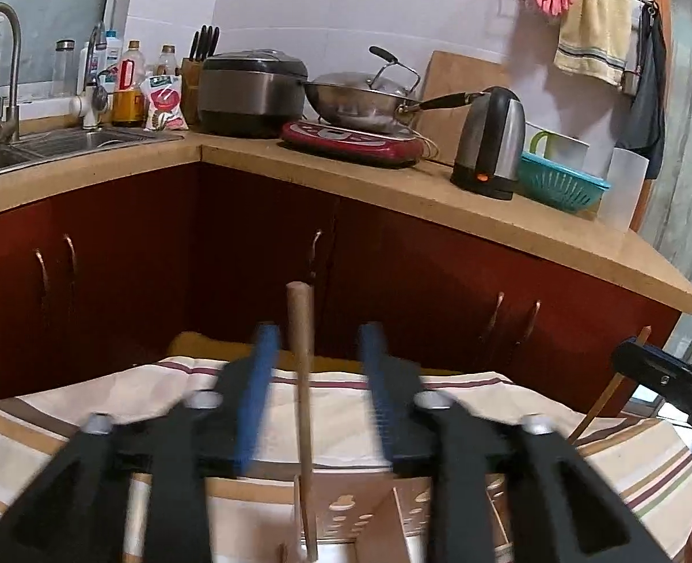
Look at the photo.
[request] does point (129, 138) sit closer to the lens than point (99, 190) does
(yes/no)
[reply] No.
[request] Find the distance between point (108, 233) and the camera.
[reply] 21.6 in.
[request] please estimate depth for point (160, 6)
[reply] 34.3 in.
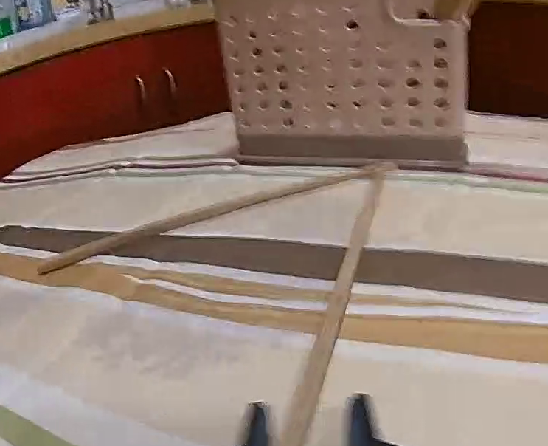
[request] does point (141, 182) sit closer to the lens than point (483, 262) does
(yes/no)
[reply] No.
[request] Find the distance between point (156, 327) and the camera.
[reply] 7.1 in.
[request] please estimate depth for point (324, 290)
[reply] 7.3 in.
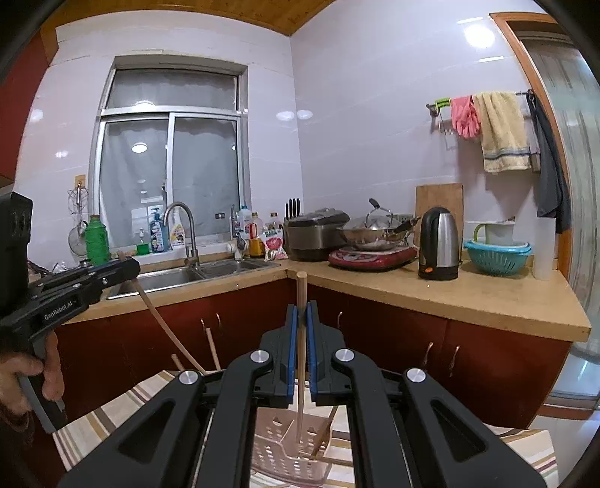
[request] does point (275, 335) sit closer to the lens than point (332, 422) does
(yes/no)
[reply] Yes.
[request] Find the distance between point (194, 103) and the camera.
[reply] 52.8 in.
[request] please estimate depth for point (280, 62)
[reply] 60.0 in.
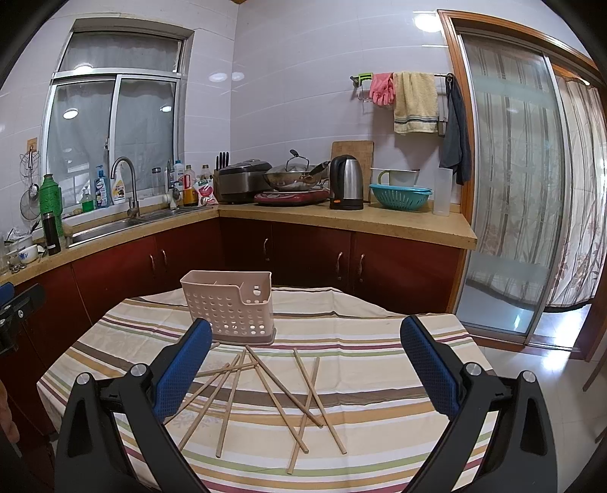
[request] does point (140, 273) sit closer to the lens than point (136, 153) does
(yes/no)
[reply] Yes.
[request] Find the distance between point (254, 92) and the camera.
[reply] 57.0 in.
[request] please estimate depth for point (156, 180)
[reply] 51.9 in.
